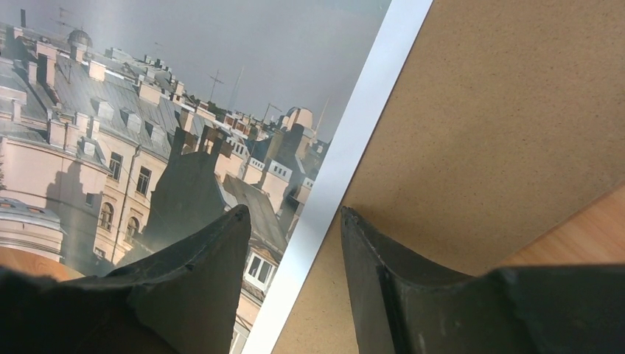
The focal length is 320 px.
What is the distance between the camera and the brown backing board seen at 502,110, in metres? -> Its depth is about 0.116 metres.
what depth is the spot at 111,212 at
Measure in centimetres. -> Looks like 22.5 centimetres.
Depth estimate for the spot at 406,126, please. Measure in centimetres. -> Around 13.1 centimetres.
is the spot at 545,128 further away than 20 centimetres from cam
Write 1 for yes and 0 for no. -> 0
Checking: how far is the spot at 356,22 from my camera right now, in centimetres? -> It's about 13.6 centimetres away.
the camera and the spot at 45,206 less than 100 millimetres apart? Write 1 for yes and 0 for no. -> 0
